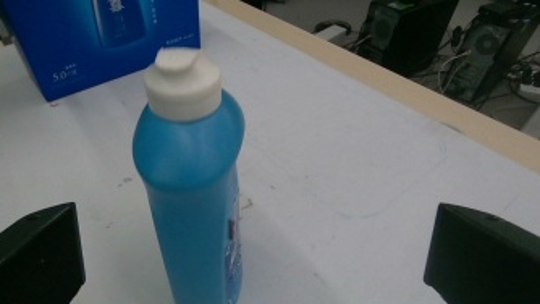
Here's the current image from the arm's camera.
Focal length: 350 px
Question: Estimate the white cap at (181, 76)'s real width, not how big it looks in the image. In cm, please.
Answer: approximately 3.0 cm

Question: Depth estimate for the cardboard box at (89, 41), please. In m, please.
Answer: approximately 0.451 m

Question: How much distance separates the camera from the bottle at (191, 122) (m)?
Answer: approximately 0.145 m

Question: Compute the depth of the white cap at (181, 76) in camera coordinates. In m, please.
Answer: approximately 0.134 m

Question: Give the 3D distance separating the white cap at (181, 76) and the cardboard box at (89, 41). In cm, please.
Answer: approximately 38.4 cm

